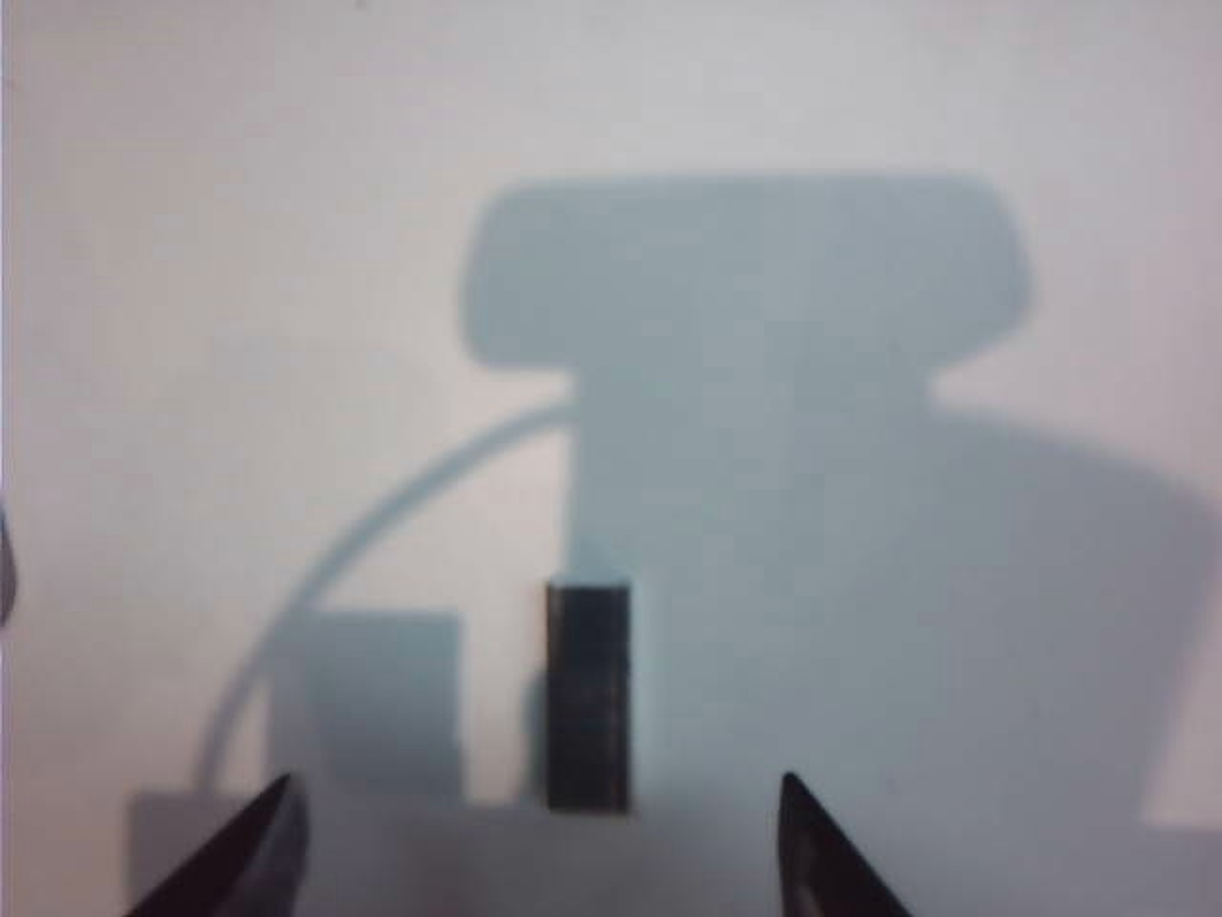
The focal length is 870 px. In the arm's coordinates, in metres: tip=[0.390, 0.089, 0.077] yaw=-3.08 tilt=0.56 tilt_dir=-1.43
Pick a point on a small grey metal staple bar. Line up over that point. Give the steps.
Small grey metal staple bar: pixel (587, 694)
Where the gripper would land: (578, 702)
Offset right in the picture ~ 0.002 m
Offset up in the picture ~ 0.002 m
Picture right, in the arm's axes = (cos(yaw), sin(yaw)) = (cos(-3.08), sin(-3.08)) = (-0.998, -0.062)
Picture up, in the arm's axes = (-sin(yaw), cos(yaw)) = (0.062, -0.998)
Move = offset right * picture right + offset up * picture up = 0.002 * (-0.998, -0.062) + 0.002 * (0.062, -0.998) = (-0.002, -0.002) m
Target = tip + move = (0.390, 0.089) + (-0.002, -0.002) = (0.388, 0.087) m
Length of the move = sqrt((-0.002)**2 + (-0.002)**2) = 0.003 m
Lined up to begin with (within 0.02 m)? 0.003 < 0.02, so yes
